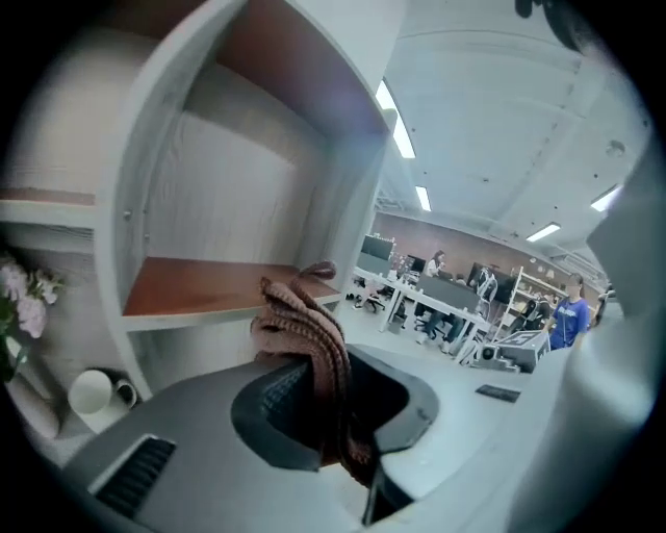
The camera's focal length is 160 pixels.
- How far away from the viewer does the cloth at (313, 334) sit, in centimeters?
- I'd estimate 9.3 cm.
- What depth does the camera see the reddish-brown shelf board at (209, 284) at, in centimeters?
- That's 13.9 cm.
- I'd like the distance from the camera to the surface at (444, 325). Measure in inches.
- Close to 93.0 in.
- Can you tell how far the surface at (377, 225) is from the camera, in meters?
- Around 4.756 m.
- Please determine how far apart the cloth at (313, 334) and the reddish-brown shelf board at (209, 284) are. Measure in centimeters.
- About 12.8 cm apart.
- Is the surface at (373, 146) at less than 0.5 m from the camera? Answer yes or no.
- yes
